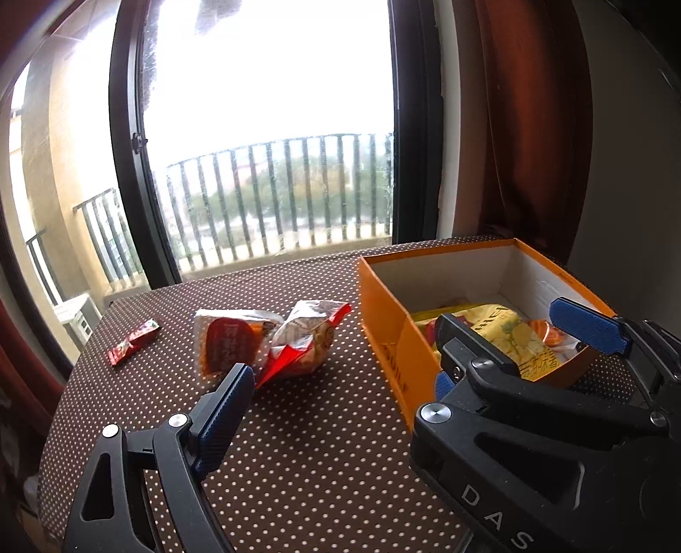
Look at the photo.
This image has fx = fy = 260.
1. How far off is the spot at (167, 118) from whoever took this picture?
about 501 mm
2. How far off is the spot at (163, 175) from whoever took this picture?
about 576 mm
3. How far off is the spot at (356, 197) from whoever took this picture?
about 759 mm
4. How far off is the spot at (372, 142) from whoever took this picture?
about 680 mm
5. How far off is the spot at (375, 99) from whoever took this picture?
about 616 mm
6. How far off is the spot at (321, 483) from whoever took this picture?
about 191 mm
